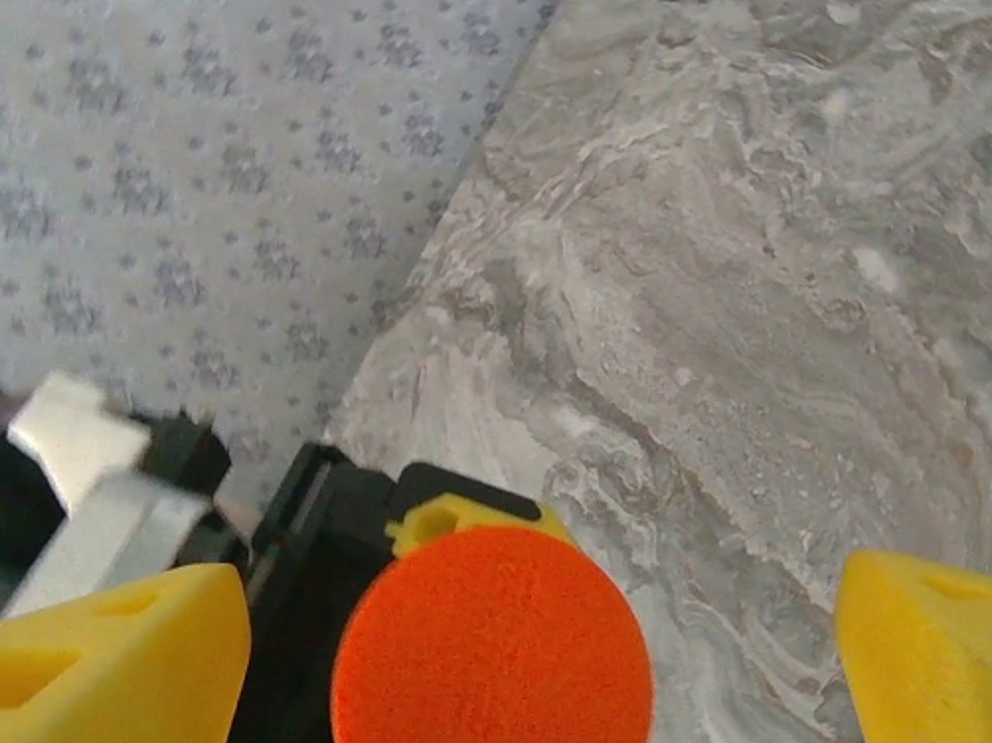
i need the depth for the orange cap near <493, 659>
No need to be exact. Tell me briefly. The distance from the camera to the orange cap near <493, 659> is 5 in.
